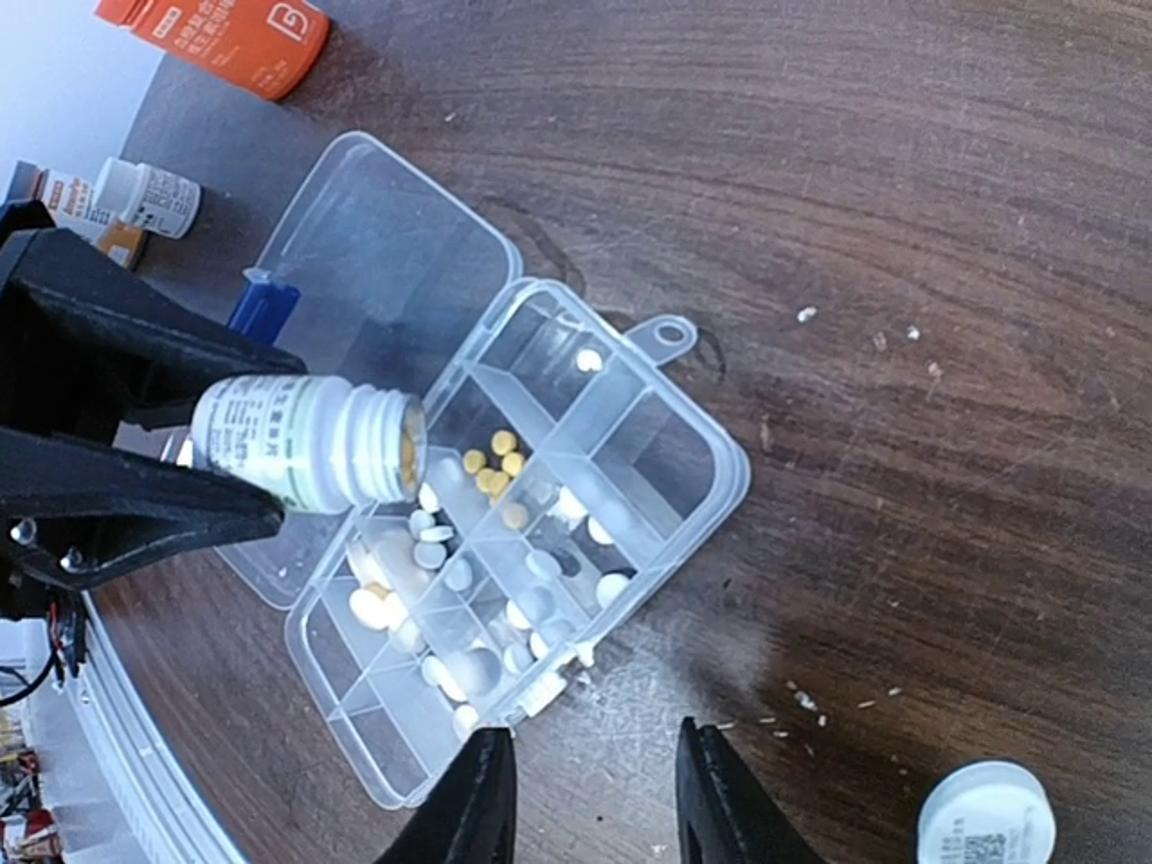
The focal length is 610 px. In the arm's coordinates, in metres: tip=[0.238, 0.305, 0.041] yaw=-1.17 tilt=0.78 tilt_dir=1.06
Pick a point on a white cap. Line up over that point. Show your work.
White cap: at (990, 810)
Where the gripper would land: (669, 710)
Error right in the picture: about 0.065 m
Error up in the picture: about -0.015 m
Picture right, in the arm's axes = (cos(yaw), sin(yaw)) = (cos(-1.17), sin(-1.17)) = (0.390, -0.921)
Picture up, in the arm's axes = (-sin(yaw), cos(yaw)) = (0.921, 0.390)
Move = error right * picture right + error up * picture up = 0.065 * (0.390, -0.921) + (-0.015) * (0.921, 0.390) = (0.012, -0.066) m
Target = tip + move = (0.238, 0.305) + (0.012, -0.066) = (0.250, 0.239) m
Distance to move = sqrt(0.012^2 + (-0.066)^2) = 0.067 m
Already lined up (within 0.02 m)? 0.067 >= 0.02, so no
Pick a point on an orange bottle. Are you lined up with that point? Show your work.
Orange bottle: at (261, 45)
Where the gripper would land: (669, 710)
Error right in the picture: about -0.161 m
Error up in the picture: about 0.244 m
Picture right, in the arm's axes = (cos(yaw), sin(yaw)) = (cos(-1.17), sin(-1.17)) = (0.390, -0.921)
Picture up, in the arm's axes = (-sin(yaw), cos(yaw)) = (0.921, 0.390)
Move = error right * picture right + error up * picture up = -0.161 * (0.390, -0.921) + 0.244 * (0.921, 0.390) = (0.162, 0.243) m
Target = tip + move = (0.238, 0.305) + (0.162, 0.243) = (0.400, 0.548) m
Distance to move = sqrt(0.162^2 + 0.243^2) = 0.292 m
Lined up (within 0.02 m)? 0.292 >= 0.02, so no
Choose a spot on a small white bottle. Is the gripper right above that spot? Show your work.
Small white bottle: at (153, 198)
Where the gripper would land: (669, 710)
Error right in the picture: about -0.262 m
Error up in the picture: about 0.205 m
Picture right, in the arm's axes = (cos(yaw), sin(yaw)) = (cos(-1.17), sin(-1.17)) = (0.390, -0.921)
Picture up, in the arm's axes = (-sin(yaw), cos(yaw)) = (0.921, 0.390)
Move = error right * picture right + error up * picture up = -0.262 * (0.390, -0.921) + 0.205 * (0.921, 0.390) = (0.087, 0.321) m
Target = tip + move = (0.238, 0.305) + (0.087, 0.321) = (0.325, 0.626) m
Distance to move = sqrt(0.087^2 + 0.321^2) = 0.333 m
Lined up (within 0.02 m)? 0.333 >= 0.02, so no
